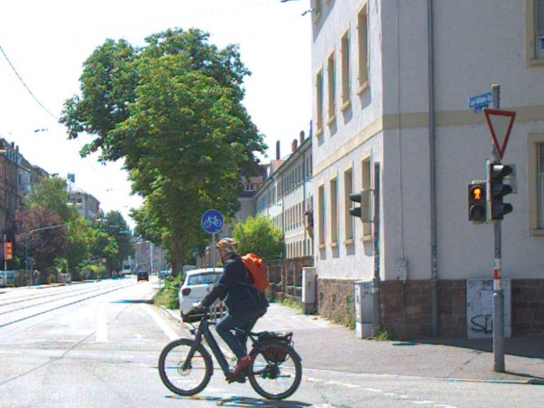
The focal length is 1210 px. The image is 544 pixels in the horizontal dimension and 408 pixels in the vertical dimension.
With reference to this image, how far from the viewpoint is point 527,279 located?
22764 millimetres

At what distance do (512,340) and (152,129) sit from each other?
33145mm

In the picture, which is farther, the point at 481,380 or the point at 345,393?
the point at 481,380

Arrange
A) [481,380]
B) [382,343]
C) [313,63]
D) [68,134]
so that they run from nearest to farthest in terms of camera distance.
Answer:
[481,380] < [382,343] < [313,63] < [68,134]

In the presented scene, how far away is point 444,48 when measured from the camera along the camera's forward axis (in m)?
23.4

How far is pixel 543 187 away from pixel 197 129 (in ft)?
102

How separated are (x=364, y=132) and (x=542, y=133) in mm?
4310

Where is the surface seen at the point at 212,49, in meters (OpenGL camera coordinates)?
(-3.17, 7.86, -65.18)

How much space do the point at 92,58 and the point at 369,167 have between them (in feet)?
127

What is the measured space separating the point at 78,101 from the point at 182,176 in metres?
11.9

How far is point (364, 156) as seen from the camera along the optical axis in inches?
1017

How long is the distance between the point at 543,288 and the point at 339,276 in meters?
8.15

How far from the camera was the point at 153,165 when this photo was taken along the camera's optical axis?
5228cm

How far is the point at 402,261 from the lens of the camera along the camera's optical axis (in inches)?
918

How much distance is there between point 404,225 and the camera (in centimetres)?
2348

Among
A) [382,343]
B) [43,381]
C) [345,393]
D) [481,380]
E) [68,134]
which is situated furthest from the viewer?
[68,134]

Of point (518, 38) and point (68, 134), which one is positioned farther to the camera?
point (68, 134)

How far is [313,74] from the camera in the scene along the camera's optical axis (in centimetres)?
3519

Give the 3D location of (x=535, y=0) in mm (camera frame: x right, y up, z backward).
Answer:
(4855, 3573, -23000)

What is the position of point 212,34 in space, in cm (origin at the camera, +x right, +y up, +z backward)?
(-317, 849, -6400)

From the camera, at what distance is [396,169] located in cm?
2354

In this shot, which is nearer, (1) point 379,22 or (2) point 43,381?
(2) point 43,381

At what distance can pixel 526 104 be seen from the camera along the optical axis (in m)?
22.9
